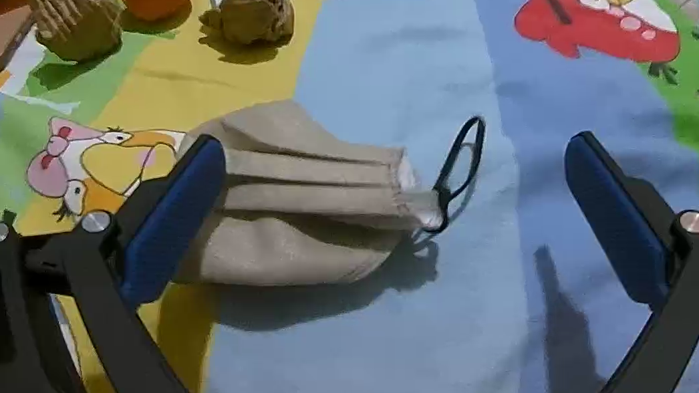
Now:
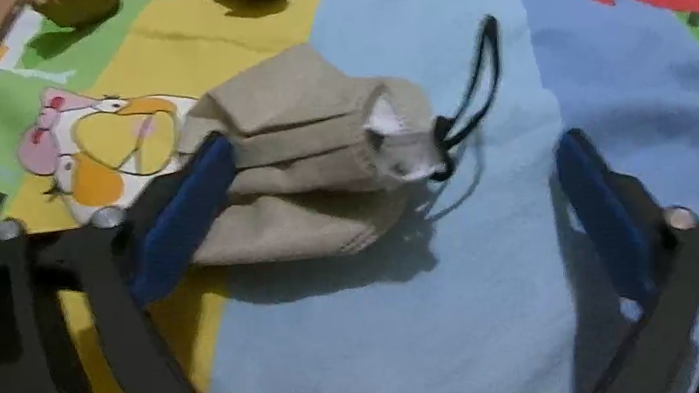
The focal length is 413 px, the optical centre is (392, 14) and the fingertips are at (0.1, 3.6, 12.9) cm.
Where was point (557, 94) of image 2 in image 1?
[515, 141]
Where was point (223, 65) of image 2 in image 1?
[216, 105]
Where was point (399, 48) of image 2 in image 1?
[376, 97]
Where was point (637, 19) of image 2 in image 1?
[599, 71]
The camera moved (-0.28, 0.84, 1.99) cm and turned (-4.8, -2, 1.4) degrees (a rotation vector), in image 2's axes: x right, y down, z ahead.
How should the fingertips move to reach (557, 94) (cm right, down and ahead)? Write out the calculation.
Match in image 1: (515, 141)
Lens distortion: too large to triangulate
Estimated depth ≈ 14.0 cm
Right of the camera ≈ 6.0 cm
Down from the camera ≈ 2.9 cm
Offset = (right, down, depth) - fingertips = (6.0, 2.9, 14.0) - (0.1, 3.6, 12.9) = (5.9, -0.7, 1.1) cm
Would the fingertips close on that exact spot? no
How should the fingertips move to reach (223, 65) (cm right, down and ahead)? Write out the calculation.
Match in image 1: (216, 105)
Lens distortion: too large to triangulate
Estimated depth ≈ 16.0 cm
Right of the camera ≈ -7.0 cm
Down from the camera ≈ 2.1 cm
Offset = (right, down, depth) - fingertips = (-7.0, 2.1, 16.0) - (0.1, 3.6, 12.9) = (-7.1, -1.5, 3.1) cm
Would the fingertips close on that exact spot? no
